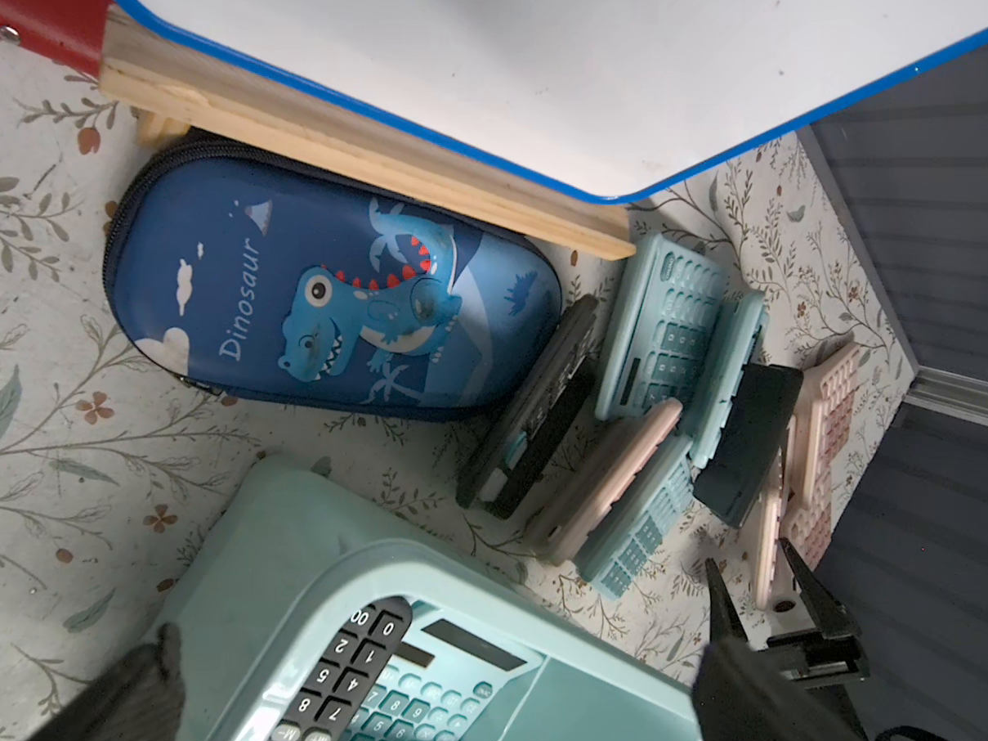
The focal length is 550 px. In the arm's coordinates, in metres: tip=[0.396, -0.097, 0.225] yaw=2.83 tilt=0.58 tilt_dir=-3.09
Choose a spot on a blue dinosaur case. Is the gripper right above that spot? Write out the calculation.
Blue dinosaur case: at (326, 303)
Where the gripper would land: (220, 383)
Gap right in the image ≈ 0.047 m
Gap up in the image ≈ 0.030 m
Image right, in the arm's axes = (cos(yaw), sin(yaw)) = (cos(2.83), sin(2.83)) = (-0.952, 0.307)
Image up, in the arm's axes = (-sin(yaw), cos(yaw)) = (-0.307, -0.952)
Move = gap right × image right + gap up × image up = 0.047 × (-0.952, 0.307) + 0.030 × (-0.307, -0.952) = (-0.054, -0.014) m
Goal = tip + move = (0.396, -0.097) + (-0.054, -0.014) = (0.342, -0.111) m
Length of the move = √((-0.054)² + (-0.014)²) = 0.056 m
Lined up (within 0.02 m)? 0.056 ≥ 0.02, so no
